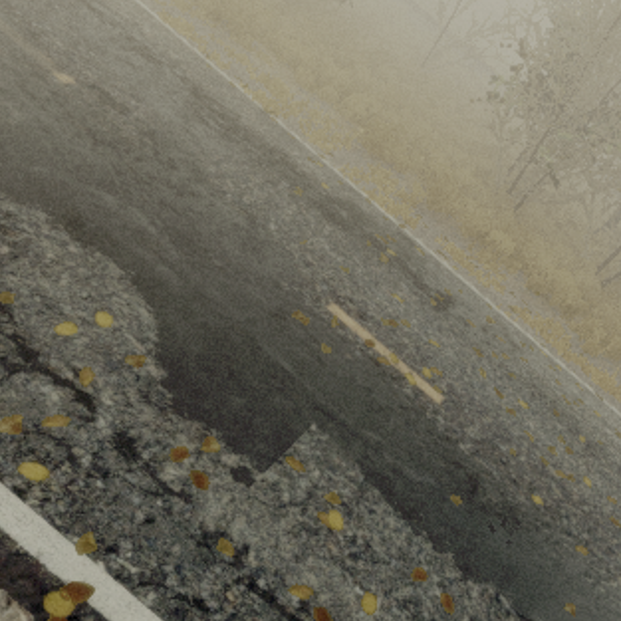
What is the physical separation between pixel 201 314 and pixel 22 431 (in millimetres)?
1788

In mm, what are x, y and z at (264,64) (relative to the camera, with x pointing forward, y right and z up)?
(12690, -730, 4613)

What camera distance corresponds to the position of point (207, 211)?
6739 millimetres

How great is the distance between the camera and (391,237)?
9128 millimetres

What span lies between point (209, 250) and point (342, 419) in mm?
2067

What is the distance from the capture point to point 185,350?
5.07 meters

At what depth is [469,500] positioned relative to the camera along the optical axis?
534 centimetres

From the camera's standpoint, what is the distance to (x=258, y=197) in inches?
300

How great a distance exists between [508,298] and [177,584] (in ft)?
27.0

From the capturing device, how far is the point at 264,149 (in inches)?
350

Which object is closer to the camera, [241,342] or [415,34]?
[241,342]

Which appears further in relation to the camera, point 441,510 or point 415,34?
point 415,34

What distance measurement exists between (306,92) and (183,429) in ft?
32.3

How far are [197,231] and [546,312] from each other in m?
7.22

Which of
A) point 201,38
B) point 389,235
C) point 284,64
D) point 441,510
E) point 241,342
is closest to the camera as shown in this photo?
point 441,510

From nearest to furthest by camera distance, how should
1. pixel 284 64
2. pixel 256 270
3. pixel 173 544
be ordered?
pixel 173 544 < pixel 256 270 < pixel 284 64

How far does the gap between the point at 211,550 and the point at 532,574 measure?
2.80 m

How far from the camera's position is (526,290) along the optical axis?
1143cm

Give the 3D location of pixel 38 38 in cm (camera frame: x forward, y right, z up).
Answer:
(762, -276, 285)

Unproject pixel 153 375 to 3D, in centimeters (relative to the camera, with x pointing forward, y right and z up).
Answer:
(473, -104, -47)

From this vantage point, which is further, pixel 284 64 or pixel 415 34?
pixel 415 34

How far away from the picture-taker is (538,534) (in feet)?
17.9

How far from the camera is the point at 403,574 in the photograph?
440 centimetres
